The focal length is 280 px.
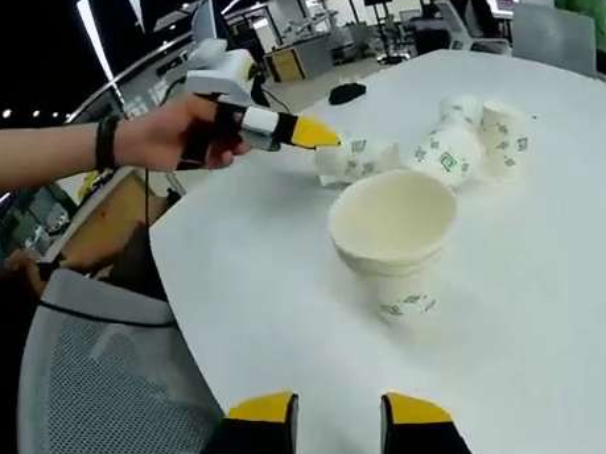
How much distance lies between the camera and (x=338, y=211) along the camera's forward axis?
0.161 meters

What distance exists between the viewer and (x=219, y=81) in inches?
9.82

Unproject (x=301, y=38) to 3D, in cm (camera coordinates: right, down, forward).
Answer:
(-14.4, -352.0, 430.6)

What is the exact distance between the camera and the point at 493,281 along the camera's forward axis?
184 mm

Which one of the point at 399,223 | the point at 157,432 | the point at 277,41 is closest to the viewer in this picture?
the point at 399,223

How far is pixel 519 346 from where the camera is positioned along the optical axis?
13.9 cm

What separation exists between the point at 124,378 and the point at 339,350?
0.211 m

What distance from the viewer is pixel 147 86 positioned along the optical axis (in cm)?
488.2

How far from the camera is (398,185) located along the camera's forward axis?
161 millimetres

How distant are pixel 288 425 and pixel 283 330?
0.157m

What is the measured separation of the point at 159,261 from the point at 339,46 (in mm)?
5239

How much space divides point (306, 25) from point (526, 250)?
18.134 feet

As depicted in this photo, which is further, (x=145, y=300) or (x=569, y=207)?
(x=145, y=300)

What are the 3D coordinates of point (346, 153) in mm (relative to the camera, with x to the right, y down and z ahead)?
(47, -82, 299)

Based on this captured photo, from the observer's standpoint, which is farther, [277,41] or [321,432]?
[277,41]

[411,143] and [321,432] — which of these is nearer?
[321,432]

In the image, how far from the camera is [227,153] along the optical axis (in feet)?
0.963

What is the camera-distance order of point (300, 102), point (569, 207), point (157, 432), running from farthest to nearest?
point (300, 102)
point (569, 207)
point (157, 432)

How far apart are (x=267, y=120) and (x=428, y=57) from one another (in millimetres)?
883

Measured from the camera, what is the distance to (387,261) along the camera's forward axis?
126 mm

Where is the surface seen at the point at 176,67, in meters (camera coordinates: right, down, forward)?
(-2.938, -3.631, 5.048)

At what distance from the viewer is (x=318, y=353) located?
0.666 ft

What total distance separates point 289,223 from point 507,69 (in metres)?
0.787
